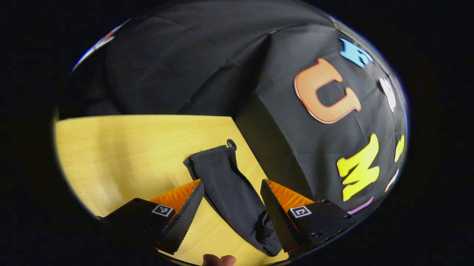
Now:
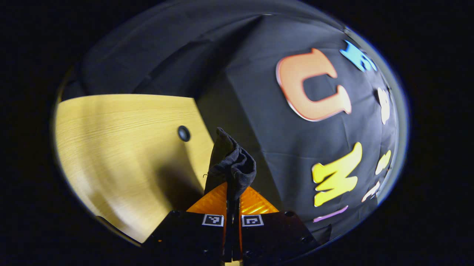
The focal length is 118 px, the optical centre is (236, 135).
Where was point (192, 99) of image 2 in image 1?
[230, 117]
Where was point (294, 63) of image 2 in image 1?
[307, 76]
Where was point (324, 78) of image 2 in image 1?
[332, 84]
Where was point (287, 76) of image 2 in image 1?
[303, 89]
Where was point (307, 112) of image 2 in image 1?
[325, 117]
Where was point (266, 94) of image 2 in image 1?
[290, 107]
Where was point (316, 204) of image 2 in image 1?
[345, 198]
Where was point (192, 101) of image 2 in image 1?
[230, 119]
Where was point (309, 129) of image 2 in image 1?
[329, 130]
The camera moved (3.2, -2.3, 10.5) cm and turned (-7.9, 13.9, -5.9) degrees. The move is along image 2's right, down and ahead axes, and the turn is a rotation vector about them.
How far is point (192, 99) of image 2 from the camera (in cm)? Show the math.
Same point in image 1: (230, 117)
Lens distortion: too large to triangulate
Depth by eye: about 45.9 cm
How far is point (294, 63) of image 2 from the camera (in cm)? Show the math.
Same point in image 1: (307, 76)
Lens distortion: too large to triangulate
Depth by eye: about 31.7 cm
